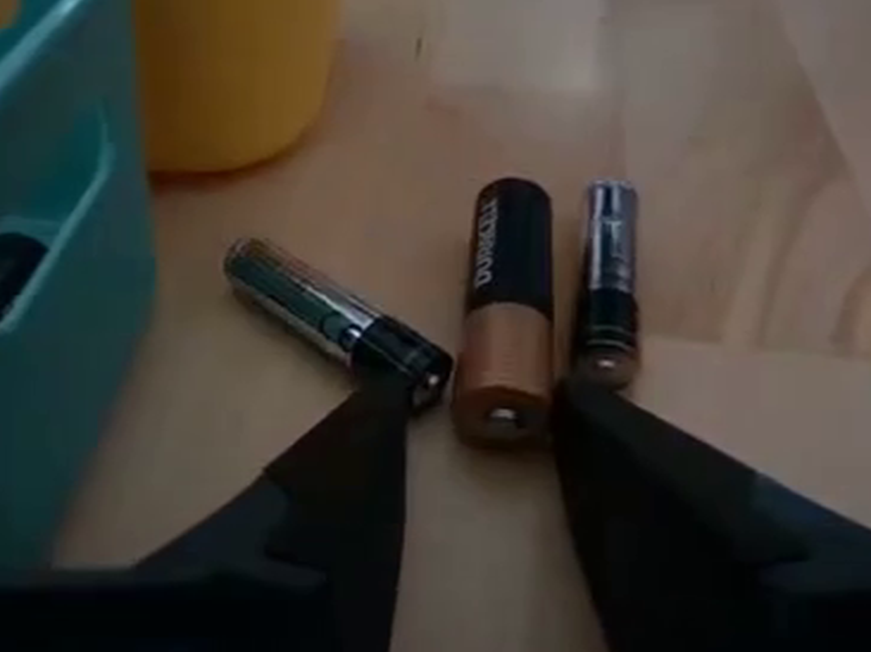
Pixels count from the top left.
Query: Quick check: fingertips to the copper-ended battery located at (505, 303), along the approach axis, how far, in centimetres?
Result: It's 1.0 cm.
